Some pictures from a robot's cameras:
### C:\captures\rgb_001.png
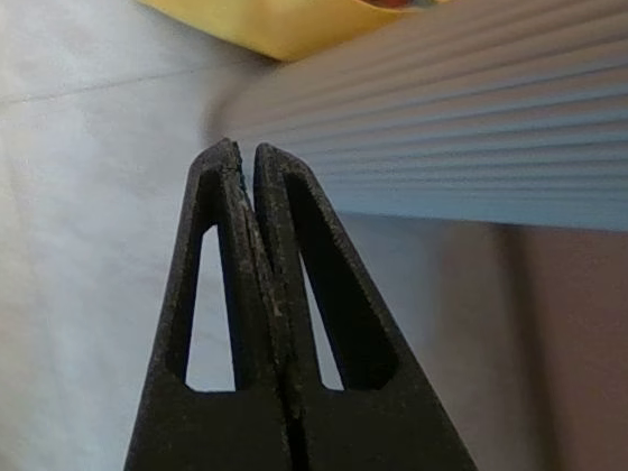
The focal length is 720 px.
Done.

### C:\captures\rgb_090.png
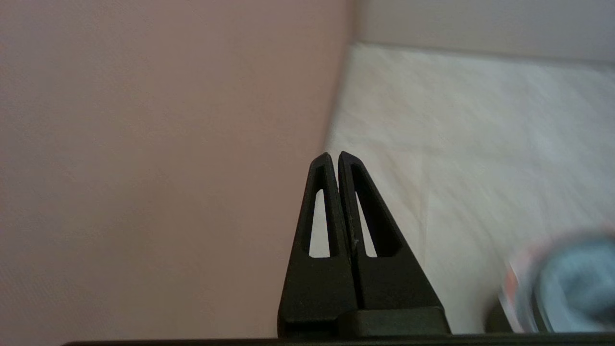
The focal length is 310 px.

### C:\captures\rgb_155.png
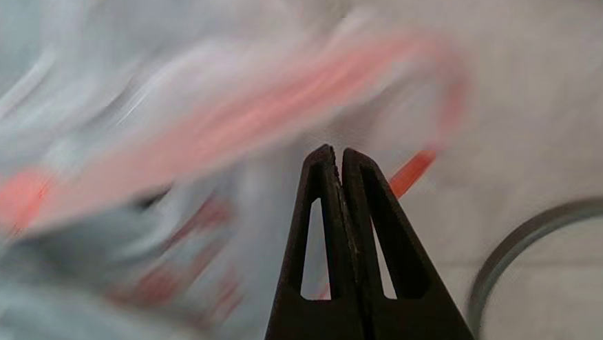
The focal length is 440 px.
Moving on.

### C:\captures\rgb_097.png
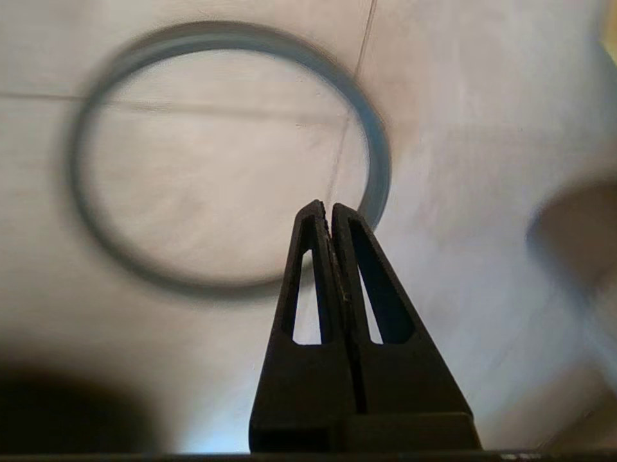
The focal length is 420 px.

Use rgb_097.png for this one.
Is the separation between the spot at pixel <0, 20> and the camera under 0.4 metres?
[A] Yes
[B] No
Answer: A
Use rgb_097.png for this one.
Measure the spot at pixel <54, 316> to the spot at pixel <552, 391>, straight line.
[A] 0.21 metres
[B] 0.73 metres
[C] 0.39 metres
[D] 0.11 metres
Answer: B
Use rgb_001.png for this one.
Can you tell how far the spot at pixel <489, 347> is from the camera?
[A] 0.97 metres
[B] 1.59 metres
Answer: A
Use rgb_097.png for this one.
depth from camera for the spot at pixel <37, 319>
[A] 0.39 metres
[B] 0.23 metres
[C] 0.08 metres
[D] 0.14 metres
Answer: A
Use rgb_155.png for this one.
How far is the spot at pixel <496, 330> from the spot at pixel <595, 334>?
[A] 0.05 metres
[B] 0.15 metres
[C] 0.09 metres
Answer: C
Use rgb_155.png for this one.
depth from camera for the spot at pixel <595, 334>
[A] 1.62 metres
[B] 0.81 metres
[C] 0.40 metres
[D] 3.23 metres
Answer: C
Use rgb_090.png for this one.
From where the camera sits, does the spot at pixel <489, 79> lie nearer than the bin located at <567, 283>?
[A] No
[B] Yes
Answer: A
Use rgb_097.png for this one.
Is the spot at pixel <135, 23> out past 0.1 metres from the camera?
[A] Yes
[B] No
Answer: A
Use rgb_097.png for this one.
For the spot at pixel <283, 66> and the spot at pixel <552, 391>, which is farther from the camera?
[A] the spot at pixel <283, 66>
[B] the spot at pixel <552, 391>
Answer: B
